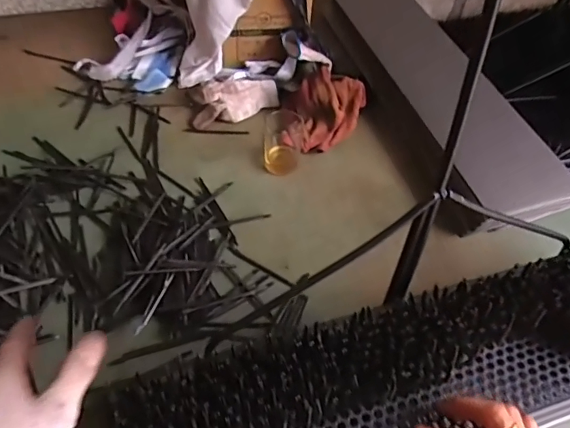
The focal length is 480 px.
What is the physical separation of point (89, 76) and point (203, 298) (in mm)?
497

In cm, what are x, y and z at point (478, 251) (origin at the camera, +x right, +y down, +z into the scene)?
(27.1, 5.3, 66.9)

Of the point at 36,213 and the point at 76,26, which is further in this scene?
the point at 76,26

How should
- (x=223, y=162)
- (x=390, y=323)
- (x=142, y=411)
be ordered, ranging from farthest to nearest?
(x=223, y=162), (x=390, y=323), (x=142, y=411)

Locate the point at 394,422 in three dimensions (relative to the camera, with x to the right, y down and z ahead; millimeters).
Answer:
(98, 186, 426)

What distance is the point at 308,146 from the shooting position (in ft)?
2.45

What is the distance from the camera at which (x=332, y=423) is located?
16.59 inches

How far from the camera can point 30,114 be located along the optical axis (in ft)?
2.58

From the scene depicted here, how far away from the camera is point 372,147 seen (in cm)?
78.6

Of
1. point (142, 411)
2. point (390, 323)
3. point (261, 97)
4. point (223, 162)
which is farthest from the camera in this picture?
point (261, 97)

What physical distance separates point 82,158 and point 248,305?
364 mm

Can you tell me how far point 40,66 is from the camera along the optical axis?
34.25 inches

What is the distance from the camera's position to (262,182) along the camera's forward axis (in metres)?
0.72

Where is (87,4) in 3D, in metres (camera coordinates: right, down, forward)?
(-0.424, -0.449, 1.024)

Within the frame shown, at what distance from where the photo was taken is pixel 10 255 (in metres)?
0.61

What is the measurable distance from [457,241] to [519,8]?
1.09 metres

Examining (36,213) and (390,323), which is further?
(36,213)

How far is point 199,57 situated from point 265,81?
131 mm

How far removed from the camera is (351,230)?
0.66m

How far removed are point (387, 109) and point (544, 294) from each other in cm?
46.4

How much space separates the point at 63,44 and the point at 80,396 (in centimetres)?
82.5

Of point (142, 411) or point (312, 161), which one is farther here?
point (312, 161)

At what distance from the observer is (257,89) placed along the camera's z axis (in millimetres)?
821
